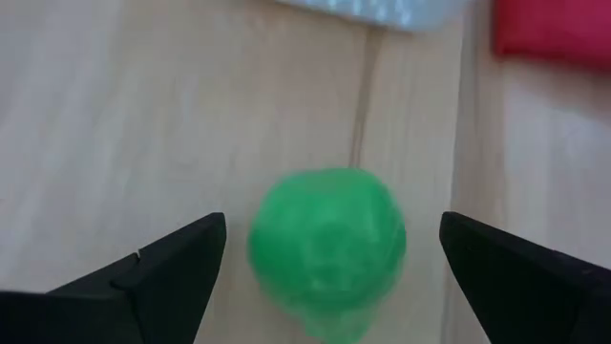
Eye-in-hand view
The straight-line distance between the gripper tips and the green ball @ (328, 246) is 0.6 inches.
